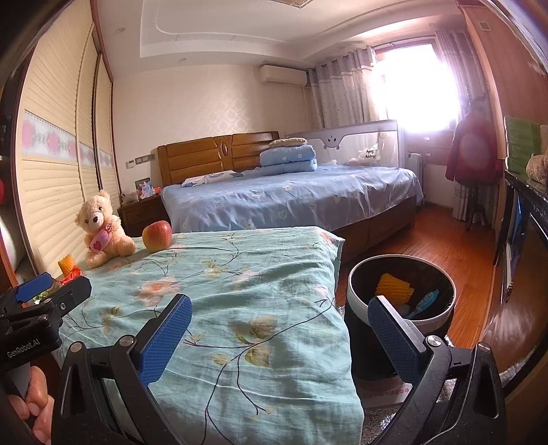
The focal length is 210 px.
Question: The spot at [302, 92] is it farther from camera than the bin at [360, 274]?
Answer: Yes

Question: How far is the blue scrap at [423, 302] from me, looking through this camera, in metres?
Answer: About 0.319 m

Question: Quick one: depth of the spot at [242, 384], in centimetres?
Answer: About 16.2 cm

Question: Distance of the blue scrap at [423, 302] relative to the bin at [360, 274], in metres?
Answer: About 0.145 m

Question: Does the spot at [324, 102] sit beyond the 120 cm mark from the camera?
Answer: Yes

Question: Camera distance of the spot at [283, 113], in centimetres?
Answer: About 298.1 cm

